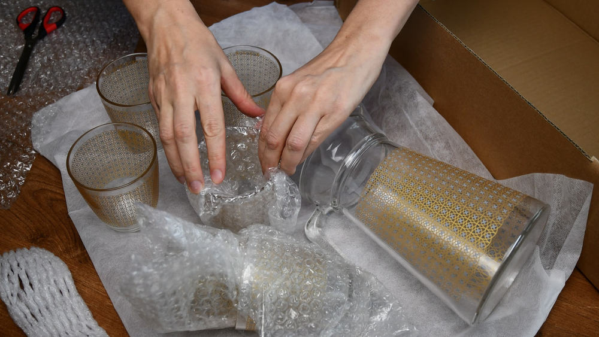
### Range to the tall glass jar?
approx. 0.683 metres

### 0.2 metres wide hole, the tall glass jar pass or not
(yes/no)
yes

